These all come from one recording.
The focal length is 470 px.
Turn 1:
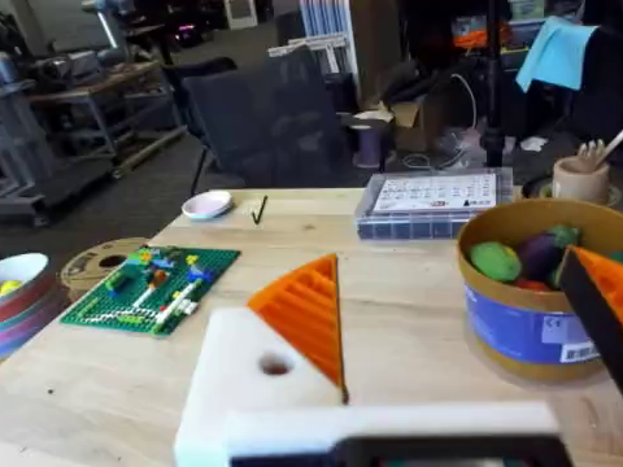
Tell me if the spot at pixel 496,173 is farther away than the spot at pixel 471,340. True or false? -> True.
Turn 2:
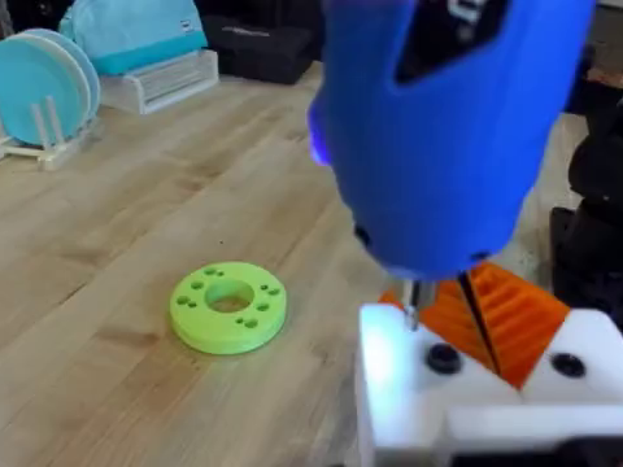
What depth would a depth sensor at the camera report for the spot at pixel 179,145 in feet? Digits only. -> 2.0
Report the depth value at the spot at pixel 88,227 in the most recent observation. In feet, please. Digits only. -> 1.5
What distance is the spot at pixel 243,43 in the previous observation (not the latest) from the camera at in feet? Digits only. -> 15.0
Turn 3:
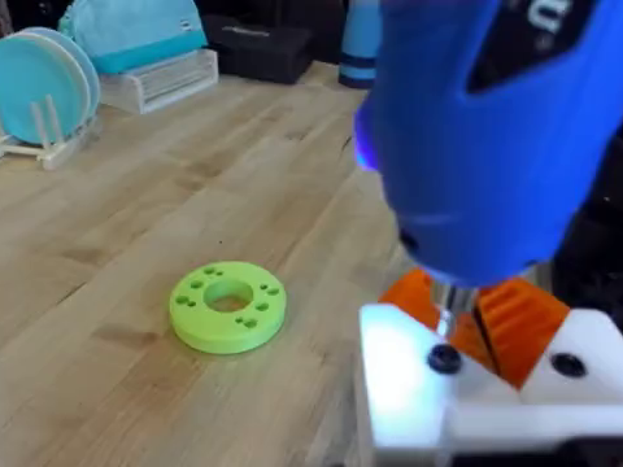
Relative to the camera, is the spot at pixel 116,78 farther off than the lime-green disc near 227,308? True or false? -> True.
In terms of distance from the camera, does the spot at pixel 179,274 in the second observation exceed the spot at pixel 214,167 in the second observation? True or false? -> False.
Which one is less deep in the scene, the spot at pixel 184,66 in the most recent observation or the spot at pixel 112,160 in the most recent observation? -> spot at pixel 112,160 in the most recent observation
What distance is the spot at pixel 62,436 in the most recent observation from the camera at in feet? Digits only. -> 1.0
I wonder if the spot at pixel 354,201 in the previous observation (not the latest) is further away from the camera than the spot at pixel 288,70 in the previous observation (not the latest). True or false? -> False.
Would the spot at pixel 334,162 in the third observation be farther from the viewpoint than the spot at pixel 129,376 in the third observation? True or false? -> True.
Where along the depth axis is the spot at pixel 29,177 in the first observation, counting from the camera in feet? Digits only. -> 11.3
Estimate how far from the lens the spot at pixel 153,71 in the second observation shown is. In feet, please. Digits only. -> 2.3
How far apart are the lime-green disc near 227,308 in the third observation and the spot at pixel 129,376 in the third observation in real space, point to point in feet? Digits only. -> 0.3
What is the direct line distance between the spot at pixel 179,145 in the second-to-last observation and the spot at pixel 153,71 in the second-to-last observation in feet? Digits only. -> 0.5
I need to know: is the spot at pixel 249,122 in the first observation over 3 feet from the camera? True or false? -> True.
